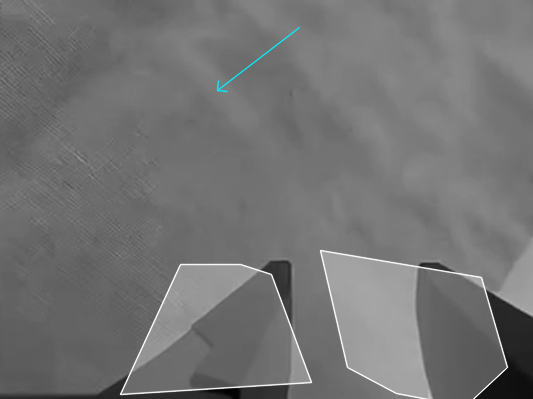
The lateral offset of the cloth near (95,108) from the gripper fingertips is 6 cm to the left.
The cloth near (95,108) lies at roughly 12 cm from the camera.
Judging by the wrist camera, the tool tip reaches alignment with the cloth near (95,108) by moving up.
